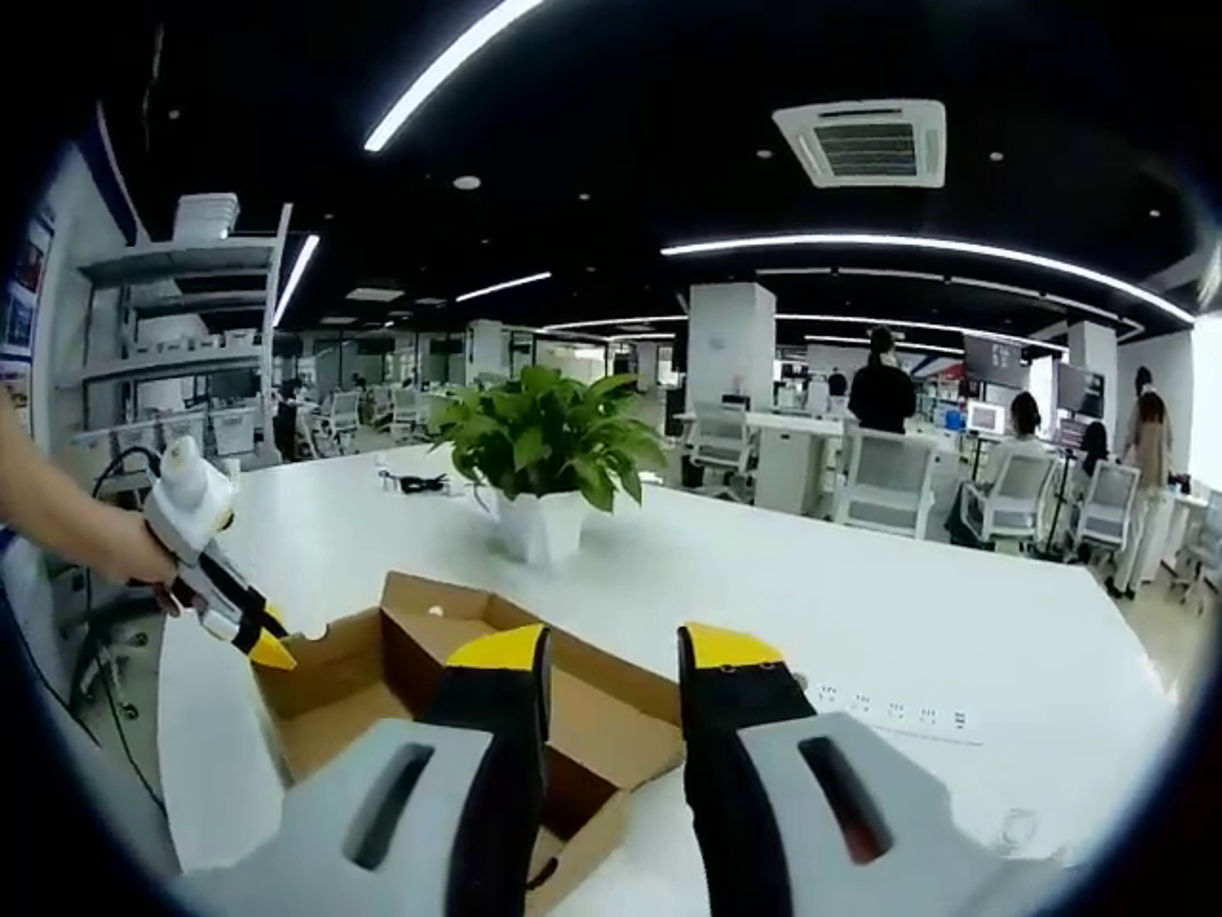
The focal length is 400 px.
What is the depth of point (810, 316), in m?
5.366
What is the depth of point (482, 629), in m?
0.406
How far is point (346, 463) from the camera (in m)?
1.297
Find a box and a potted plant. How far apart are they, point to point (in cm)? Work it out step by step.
Box: at (375, 667), depth: about 31.0 cm
Potted plant: at (579, 434), depth: about 61.7 cm
Difference across the image: about 30.9 cm
Depth difference = 61.7 - 31.0 = 30.7 cm
Distance = sqrt(difference across the image^2 + depth difference^2) = sqrt(30.9^2 + 30.7^2) = 43.6 cm
